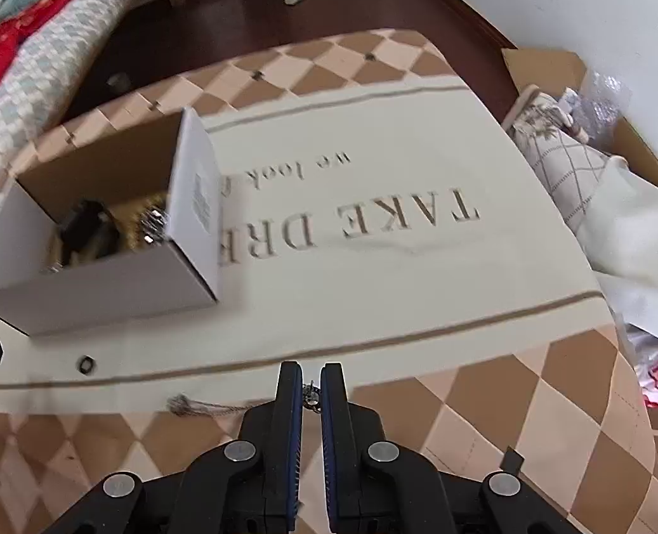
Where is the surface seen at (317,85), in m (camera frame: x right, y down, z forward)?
(-0.010, -0.180, 0.357)

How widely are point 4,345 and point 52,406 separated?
9.3 cm

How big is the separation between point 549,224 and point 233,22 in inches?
68.05

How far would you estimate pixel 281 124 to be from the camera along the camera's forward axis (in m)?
0.331

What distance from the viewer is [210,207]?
26.0cm

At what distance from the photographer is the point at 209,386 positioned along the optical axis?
21.9cm

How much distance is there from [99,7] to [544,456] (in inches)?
50.24

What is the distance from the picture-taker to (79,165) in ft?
0.863

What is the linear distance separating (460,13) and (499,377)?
62.23 inches

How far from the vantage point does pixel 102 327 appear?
0.810ft

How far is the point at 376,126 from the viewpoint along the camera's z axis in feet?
1.037

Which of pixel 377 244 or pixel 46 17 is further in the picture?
pixel 46 17

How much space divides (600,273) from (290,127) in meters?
0.524

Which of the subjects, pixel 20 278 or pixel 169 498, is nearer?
pixel 169 498

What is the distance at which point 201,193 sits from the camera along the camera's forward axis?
0.802 feet

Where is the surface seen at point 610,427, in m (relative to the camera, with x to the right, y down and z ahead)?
(0.169, 0.094, 0.174)

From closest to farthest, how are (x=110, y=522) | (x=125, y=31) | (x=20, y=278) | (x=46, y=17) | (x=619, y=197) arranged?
(x=110, y=522), (x=20, y=278), (x=619, y=197), (x=46, y=17), (x=125, y=31)

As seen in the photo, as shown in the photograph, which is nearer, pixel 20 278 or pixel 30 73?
pixel 20 278

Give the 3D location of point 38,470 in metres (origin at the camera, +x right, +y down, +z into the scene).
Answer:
(-0.205, 0.145, 0.192)

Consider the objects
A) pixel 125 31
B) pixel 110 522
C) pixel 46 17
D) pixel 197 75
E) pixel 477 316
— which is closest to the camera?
pixel 110 522

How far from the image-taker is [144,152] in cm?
27.1

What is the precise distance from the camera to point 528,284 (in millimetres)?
229

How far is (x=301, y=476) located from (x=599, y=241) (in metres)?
0.586
